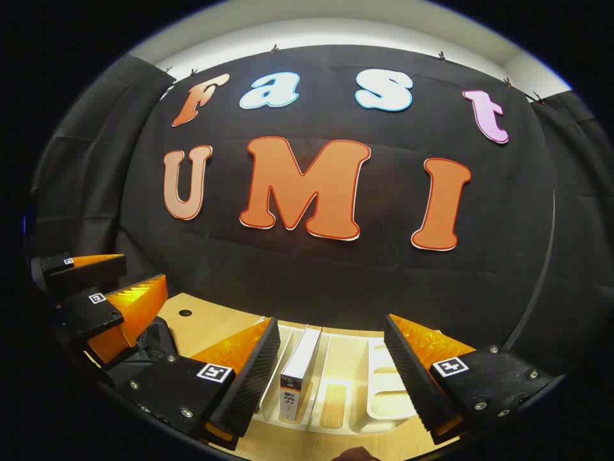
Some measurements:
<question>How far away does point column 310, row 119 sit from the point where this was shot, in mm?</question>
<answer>539</answer>
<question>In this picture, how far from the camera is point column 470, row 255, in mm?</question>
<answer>494</answer>
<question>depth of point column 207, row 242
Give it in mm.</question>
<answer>687</answer>
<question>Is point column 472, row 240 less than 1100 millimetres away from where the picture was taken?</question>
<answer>Yep.</answer>
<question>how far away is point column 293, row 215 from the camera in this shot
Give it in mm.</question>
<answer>581</answer>
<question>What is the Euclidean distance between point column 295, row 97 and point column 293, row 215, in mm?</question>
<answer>450</answer>
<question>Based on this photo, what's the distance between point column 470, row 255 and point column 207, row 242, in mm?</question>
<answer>898</answer>
